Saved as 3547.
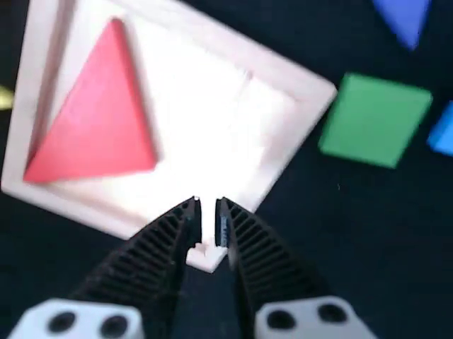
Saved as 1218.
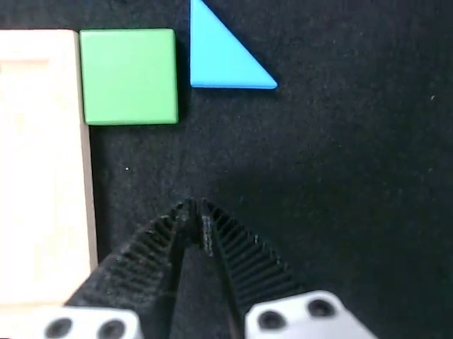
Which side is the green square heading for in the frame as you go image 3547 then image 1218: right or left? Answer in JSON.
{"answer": "left"}
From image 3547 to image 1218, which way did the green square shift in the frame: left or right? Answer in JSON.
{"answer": "left"}
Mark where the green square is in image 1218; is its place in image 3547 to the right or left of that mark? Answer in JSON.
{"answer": "right"}
